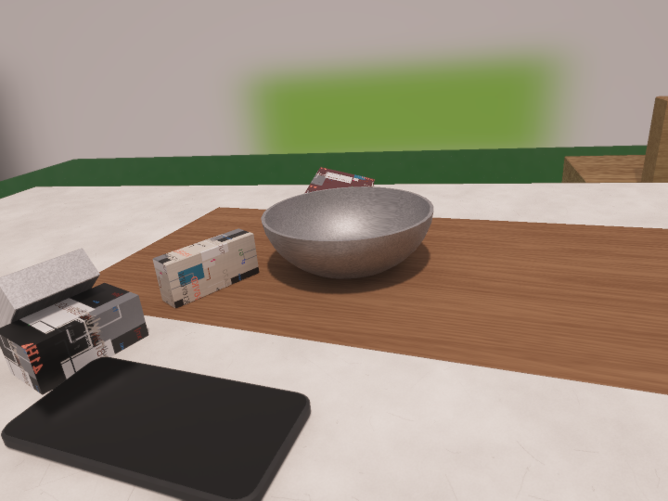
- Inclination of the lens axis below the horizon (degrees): 22°
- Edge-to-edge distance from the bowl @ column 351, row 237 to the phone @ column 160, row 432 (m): 0.121 m
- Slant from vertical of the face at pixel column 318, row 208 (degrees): 22°
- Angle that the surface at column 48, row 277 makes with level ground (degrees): 51°
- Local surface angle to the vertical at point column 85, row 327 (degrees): 0°
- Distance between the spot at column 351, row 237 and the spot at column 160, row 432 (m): 0.284 m
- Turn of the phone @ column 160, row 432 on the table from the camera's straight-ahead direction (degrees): 68°
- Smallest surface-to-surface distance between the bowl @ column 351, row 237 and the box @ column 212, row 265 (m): 0.011 m
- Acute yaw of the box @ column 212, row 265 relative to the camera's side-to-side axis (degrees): 45°
